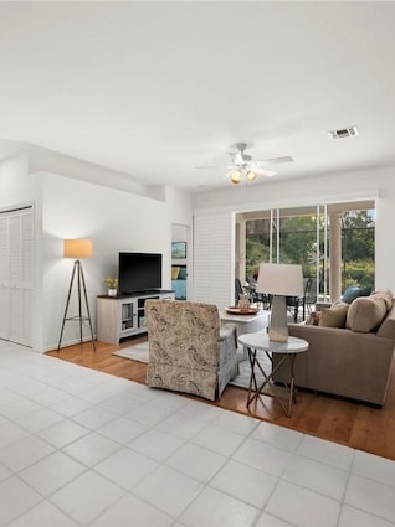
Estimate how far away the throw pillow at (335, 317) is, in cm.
323.0
